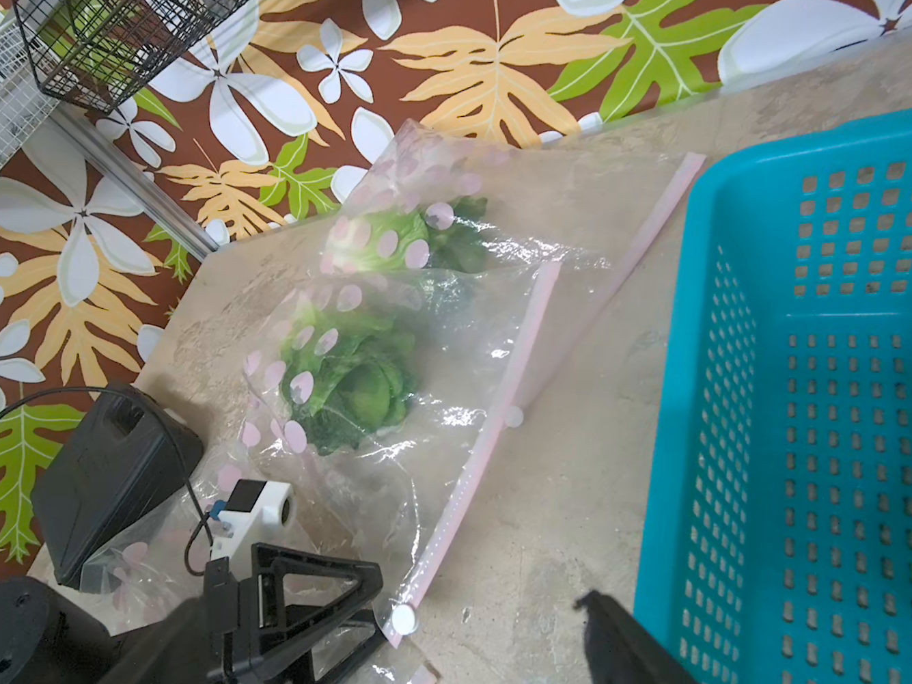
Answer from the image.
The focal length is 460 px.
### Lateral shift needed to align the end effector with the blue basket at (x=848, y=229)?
9.8 inches to the right

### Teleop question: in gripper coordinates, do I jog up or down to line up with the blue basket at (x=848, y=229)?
up

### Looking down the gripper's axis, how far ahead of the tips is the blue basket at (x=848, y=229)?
~7.7 inches

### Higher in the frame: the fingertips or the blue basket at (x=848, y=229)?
the blue basket at (x=848, y=229)

